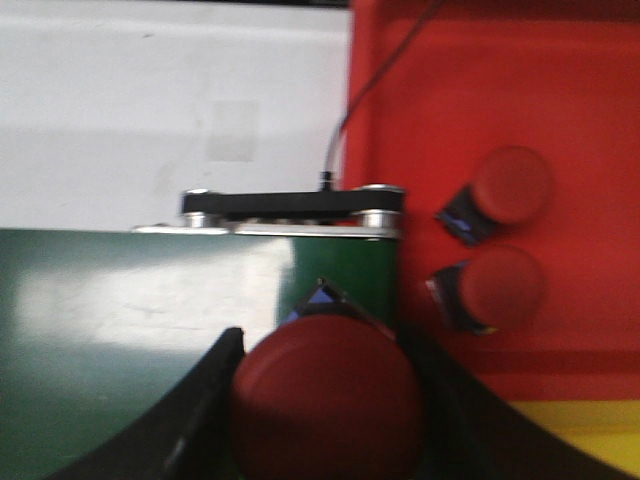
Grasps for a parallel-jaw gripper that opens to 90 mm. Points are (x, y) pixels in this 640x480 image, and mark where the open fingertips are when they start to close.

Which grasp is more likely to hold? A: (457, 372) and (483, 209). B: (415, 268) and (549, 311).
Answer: B

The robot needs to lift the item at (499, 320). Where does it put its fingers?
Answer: [[421, 232], [546, 349]]

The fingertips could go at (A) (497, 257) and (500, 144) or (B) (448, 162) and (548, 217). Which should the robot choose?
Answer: B

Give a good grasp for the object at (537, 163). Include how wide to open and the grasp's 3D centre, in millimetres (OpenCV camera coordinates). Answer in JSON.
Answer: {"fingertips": [[421, 193], [564, 206]], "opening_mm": 75, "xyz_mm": [93, -15, 262]}

